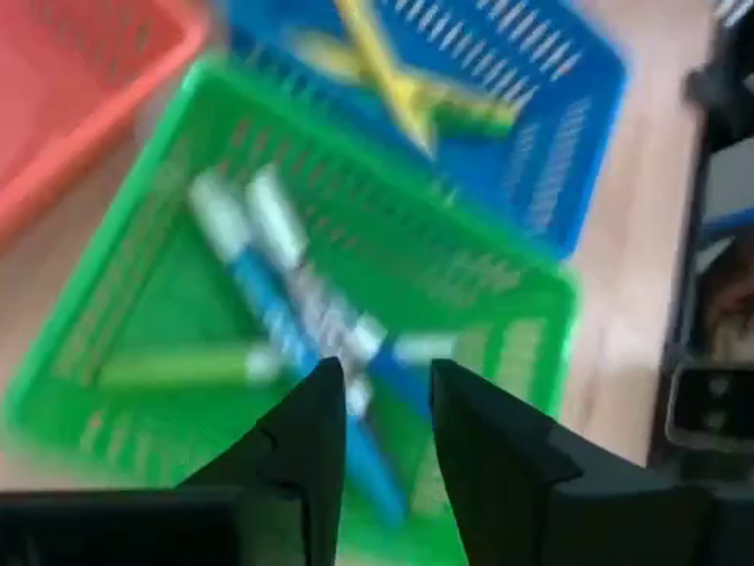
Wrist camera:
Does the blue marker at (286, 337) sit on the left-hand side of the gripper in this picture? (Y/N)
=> Y
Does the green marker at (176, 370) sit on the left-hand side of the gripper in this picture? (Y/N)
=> Y
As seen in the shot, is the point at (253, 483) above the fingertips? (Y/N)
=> N
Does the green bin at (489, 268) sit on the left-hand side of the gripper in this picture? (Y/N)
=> N
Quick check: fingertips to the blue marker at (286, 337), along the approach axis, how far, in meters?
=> ~0.058 meters
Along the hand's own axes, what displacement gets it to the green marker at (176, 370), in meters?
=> 0.062 meters to the left, 0.026 meters down, 0.050 meters forward
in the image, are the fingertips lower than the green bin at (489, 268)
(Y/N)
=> Y
